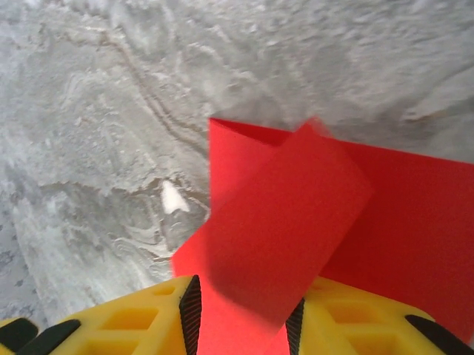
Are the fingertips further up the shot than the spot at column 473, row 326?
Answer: Yes.
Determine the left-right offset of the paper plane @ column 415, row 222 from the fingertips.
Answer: 4.3 centimeters right.
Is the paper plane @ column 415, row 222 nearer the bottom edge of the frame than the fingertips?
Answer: No.
